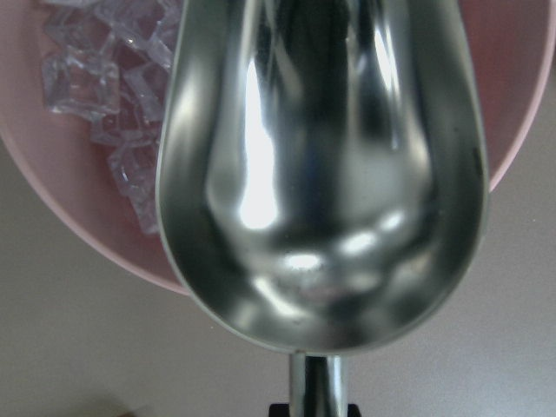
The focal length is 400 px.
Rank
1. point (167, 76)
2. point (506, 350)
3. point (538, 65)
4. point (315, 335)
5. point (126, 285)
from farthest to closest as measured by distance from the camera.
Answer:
point (506, 350), point (126, 285), point (167, 76), point (538, 65), point (315, 335)

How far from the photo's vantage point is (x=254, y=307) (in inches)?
5.08

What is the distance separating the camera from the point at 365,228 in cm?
13.4

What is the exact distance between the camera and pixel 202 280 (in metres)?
0.132

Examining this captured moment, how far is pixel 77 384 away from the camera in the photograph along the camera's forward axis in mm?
278

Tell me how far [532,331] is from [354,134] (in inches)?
9.32

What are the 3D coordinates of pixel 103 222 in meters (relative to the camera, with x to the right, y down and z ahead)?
(-0.072, 0.006, 0.165)

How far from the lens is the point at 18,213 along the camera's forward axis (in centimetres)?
24.6

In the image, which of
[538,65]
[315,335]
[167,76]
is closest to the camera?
[315,335]

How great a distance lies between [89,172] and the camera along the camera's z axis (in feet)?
0.574

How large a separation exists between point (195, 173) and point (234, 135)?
0.058 ft

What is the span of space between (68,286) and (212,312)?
0.175m

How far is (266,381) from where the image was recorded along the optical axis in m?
0.282

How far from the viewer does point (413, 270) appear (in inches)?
5.35

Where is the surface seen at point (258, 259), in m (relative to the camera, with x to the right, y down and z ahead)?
(-0.007, 0.017, 0.133)

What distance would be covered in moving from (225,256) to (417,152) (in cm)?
7.2

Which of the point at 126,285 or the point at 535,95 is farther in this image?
the point at 126,285

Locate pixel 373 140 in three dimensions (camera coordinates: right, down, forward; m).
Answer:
(0.031, -0.022, 0.132)

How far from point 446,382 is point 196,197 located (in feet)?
0.819

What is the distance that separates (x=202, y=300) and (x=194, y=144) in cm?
5.1

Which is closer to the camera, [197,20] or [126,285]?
[197,20]

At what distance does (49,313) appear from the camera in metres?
0.264
